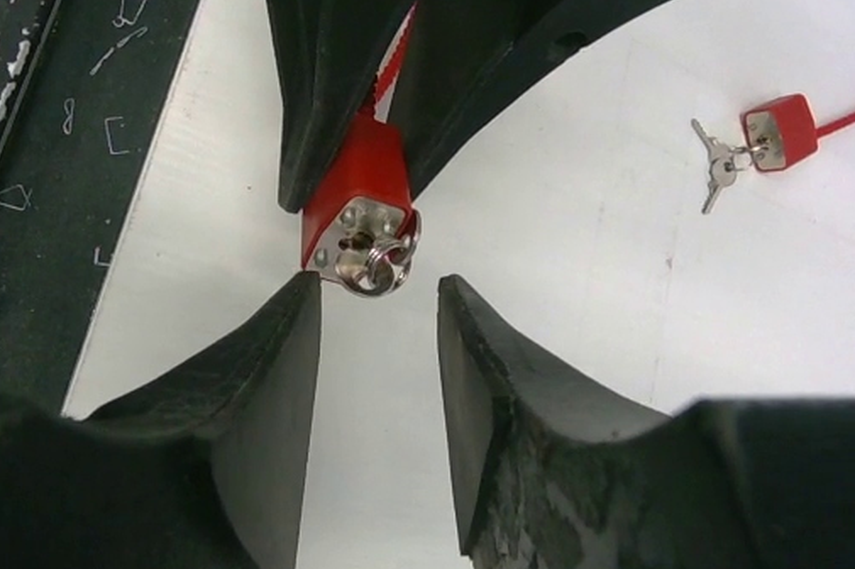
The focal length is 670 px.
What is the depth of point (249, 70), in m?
0.237
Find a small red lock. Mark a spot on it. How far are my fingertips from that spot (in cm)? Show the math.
Where the fingertips would meet: at (377, 292), depth ~ 14.9 cm
Small red lock: at (783, 129), depth ~ 33.2 cm
Ahead = object depth - fingertip depth = 33.2 - 14.9 = 18.3 cm
Right of the fingertips ~ 20.4 cm
Down from the fingertips ~ -5.9 cm
Distance = sqrt(ahead**2 + right**2 + down**2) = sqrt(18.3**2 + 20.4**2 + (-5.9)**2) = 28.0 cm
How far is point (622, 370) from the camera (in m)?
0.294
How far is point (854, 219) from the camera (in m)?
0.379
